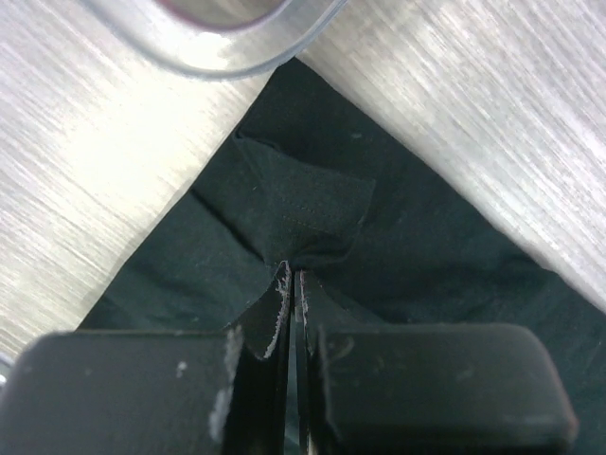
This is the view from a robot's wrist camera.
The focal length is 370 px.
3D dist the spot at (108, 225) to the spot at (120, 73): 9.1 cm.
nearer the camera, the spot at (120, 73) or the spot at (310, 23): The spot at (310, 23).
deeper object, the spot at (437, 187) vs the spot at (133, 27): The spot at (437, 187).
direct distance the spot at (310, 23)–the spot at (416, 134): 10.9 cm.
the spot at (108, 225) distance to camera: 23.3 cm.
the spot at (416, 134) z distance from camera: 20.0 cm.
the spot at (137, 142) depth (from camera): 21.3 cm.
the spot at (133, 27) → the spot at (437, 187) length: 16.0 cm.
